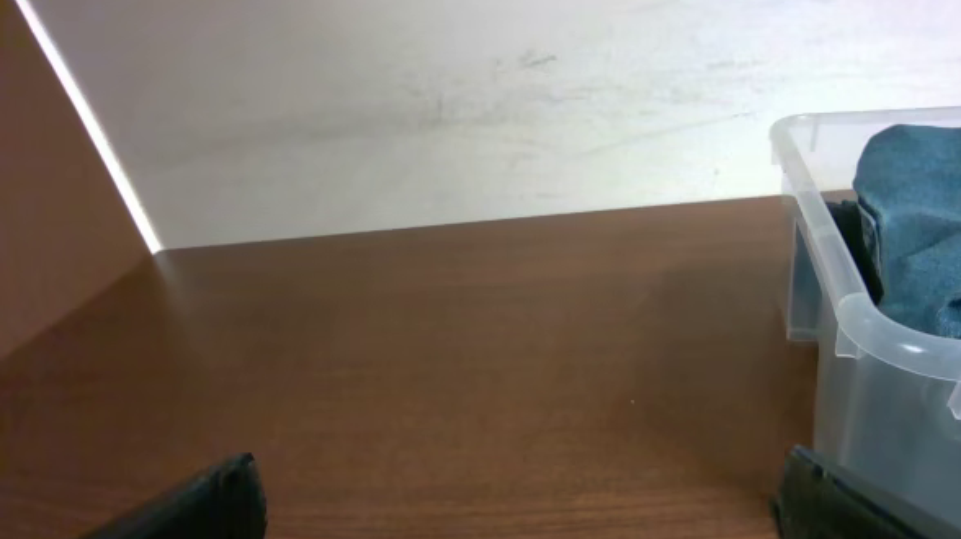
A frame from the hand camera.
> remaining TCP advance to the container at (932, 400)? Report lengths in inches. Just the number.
3.6
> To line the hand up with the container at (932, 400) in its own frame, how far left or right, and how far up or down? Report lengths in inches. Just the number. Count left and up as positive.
(-6.1, -2.1)
